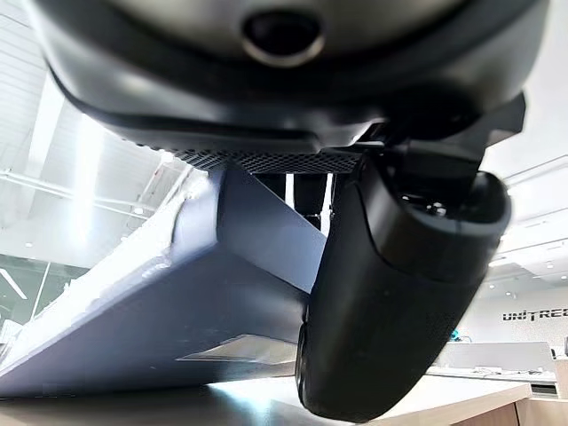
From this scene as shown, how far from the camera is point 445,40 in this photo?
0.042 m

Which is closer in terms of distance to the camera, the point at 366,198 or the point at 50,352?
the point at 366,198

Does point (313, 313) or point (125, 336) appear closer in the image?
point (313, 313)

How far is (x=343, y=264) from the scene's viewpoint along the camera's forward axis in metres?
0.076

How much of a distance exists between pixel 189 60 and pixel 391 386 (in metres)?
0.099

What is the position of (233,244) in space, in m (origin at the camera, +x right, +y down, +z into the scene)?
(-0.018, 0.006, 0.078)

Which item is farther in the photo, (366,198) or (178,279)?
(178,279)

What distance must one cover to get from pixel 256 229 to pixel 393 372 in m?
0.060

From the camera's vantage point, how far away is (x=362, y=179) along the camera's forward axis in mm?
68

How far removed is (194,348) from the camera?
143 mm

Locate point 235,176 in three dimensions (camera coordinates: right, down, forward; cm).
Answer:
(-1.9, -1.5, 8.5)

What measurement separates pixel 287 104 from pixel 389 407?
10.1cm

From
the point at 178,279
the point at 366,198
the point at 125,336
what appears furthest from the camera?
the point at 125,336

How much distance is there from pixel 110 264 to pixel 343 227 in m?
0.098

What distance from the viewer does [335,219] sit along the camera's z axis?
3.17 inches

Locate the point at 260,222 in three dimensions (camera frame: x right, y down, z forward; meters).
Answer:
(-0.012, 0.000, 0.093)

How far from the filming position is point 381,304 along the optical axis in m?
0.071

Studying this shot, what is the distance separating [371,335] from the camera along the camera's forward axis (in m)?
0.076

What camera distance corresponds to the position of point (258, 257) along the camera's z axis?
0.087m

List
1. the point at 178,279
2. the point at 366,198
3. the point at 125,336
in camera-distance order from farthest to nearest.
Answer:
1. the point at 125,336
2. the point at 178,279
3. the point at 366,198

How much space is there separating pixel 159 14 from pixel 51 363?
18.6 centimetres

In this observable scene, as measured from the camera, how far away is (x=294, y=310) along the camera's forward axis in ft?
0.366

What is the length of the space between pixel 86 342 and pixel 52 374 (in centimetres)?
7.5
